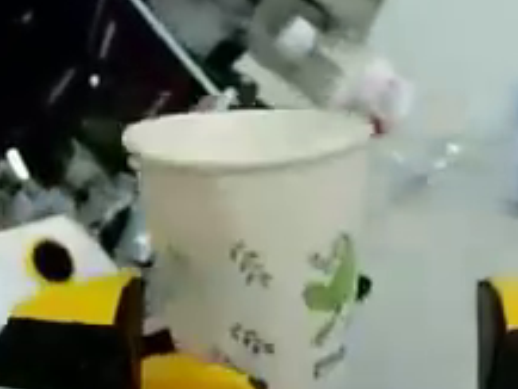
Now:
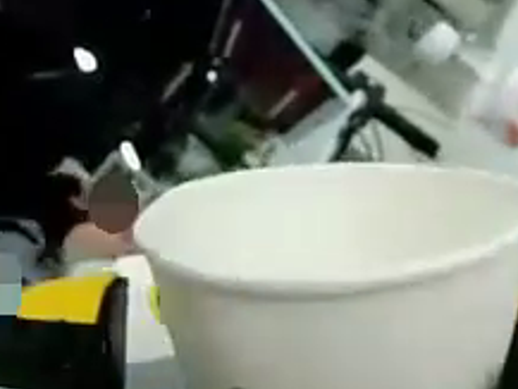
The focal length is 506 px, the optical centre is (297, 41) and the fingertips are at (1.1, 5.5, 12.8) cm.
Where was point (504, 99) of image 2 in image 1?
[365, 90]
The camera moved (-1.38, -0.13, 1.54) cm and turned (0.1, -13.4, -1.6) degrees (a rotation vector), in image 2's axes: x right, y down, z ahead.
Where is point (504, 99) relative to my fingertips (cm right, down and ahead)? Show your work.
In image 1: (365, 90)
Lens distortion: too large to triangulate
Estimated depth ≈ 35.4 cm
Right of the camera ≈ 15.5 cm
Down from the camera ≈ 4.3 cm
From the fingertips = (right, down, depth) - fingertips = (15.5, 4.3, 35.4) - (1.1, 5.5, 12.8) = (14.4, -1.2, 22.6) cm
Between the fingers? no
